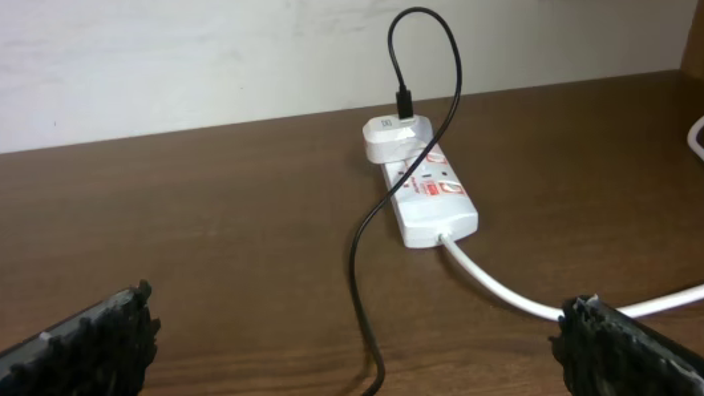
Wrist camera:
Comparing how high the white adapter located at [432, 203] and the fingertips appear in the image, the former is higher.
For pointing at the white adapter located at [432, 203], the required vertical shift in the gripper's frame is down.
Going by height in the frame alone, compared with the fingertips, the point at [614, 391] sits lower.
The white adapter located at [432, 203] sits 281 mm from the gripper's fingertips.
